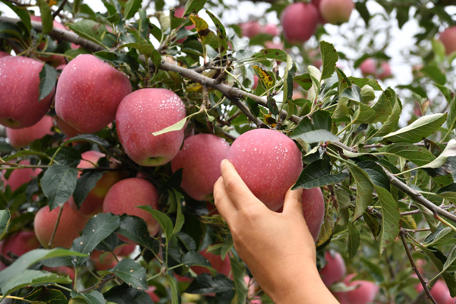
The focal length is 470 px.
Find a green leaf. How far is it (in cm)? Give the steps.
Location: (417, 129)
Edge pixels: (383, 140), (446, 117)
Size in the image = sqrt((446 - 383)^2 + (140 - 117)^2) = 67 px
Physical size: about 7.8 cm
Depth = focal length * physical size / size in the image = 470 * 7.8 / 67 = 54.7 cm
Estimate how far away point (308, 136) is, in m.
0.485
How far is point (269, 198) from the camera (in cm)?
54.3
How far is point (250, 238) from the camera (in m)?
0.513
